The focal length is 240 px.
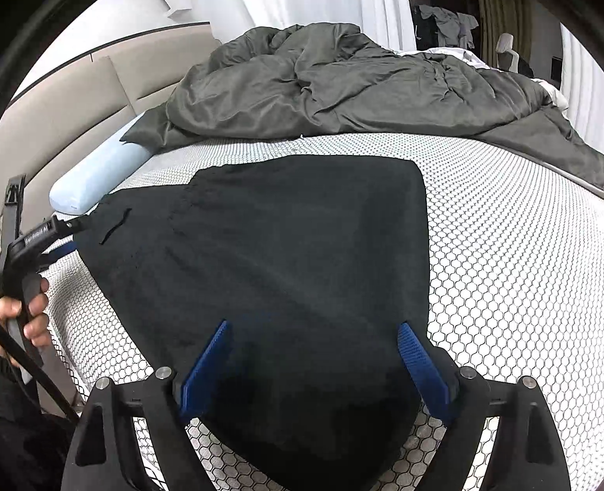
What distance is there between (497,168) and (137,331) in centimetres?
52.8

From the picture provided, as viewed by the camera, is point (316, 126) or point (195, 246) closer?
point (195, 246)

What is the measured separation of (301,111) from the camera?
17.90 inches

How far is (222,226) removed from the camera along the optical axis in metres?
0.224

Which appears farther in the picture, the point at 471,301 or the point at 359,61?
the point at 359,61

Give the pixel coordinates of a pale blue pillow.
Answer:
(97,175)

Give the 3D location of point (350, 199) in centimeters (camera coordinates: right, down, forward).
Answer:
(4.3, -4.2, 20.9)

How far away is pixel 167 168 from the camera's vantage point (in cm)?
54.6

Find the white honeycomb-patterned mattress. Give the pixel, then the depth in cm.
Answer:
(499,265), 16.8 cm

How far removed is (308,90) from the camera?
474mm

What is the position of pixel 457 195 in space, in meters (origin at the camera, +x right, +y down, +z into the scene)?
(0.192, -0.065, 0.250)

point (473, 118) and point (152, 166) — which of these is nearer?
point (473, 118)

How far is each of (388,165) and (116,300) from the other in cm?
32.7

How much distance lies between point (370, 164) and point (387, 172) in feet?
0.071

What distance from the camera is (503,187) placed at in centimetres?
24.9

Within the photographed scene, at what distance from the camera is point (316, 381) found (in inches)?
4.45

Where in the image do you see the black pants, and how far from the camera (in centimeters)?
(285, 234), 19.9 centimeters

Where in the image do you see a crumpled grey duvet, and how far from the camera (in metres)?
[324,89], 0.456 metres

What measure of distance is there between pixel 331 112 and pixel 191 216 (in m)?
0.367

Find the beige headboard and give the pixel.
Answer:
[70,108]

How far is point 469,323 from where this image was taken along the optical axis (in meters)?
0.140

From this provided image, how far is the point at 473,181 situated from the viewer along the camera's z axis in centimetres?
26.7
